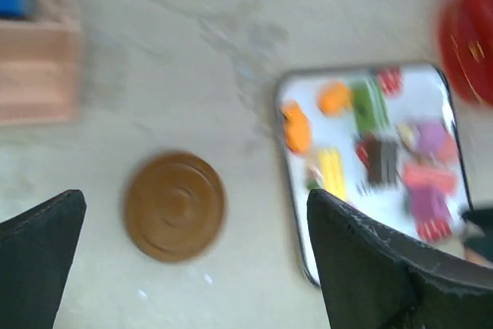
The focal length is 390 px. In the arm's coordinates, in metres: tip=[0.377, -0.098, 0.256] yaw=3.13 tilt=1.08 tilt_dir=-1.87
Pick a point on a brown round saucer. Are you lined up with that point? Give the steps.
Brown round saucer: at (176, 199)
Where the gripper would land, going straight down: (85, 199)
Error right in the picture ≈ 0.088 m
Error up in the picture ≈ 0.001 m
Picture right, in the arm's axes = (cos(yaw), sin(yaw)) = (cos(3.13), sin(3.13)) = (-1.000, 0.012)
Picture up, in the arm's axes = (-sin(yaw), cos(yaw)) = (-0.012, -1.000)
Move = error right * picture right + error up * picture up = 0.088 * (-1.000, 0.012) + 0.001 * (-0.012, -1.000) = (-0.088, 0.000) m
Goal = tip + move = (0.377, -0.098) + (-0.088, 0.000) = (0.289, -0.098) m
Length of the move = sqrt((-0.088)^2 + 0.000^2) = 0.088 m
Lined up (within 0.02 m)? 0.088 >= 0.02, so no
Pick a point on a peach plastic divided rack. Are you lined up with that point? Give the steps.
Peach plastic divided rack: at (6, 72)
Where the gripper would land, going straight down: (85, 199)
Error right in the picture ≈ -0.074 m
Error up in the picture ≈ 0.110 m
Picture right, in the arm's axes = (cos(yaw), sin(yaw)) = (cos(3.13), sin(3.13)) = (-1.000, 0.012)
Picture up, in the arm's axes = (-sin(yaw), cos(yaw)) = (-0.012, -1.000)
Move = error right * picture right + error up * picture up = -0.074 * (-1.000, 0.012) + 0.110 * (-0.012, -1.000) = (0.073, -0.111) m
Goal = tip + move = (0.377, -0.098) + (0.073, -0.111) = (0.450, -0.209) m
Length of the move = sqrt(0.073^2 + (-0.111)^2) = 0.133 m
Lined up (within 0.02 m)? 0.133 >= 0.02, so no
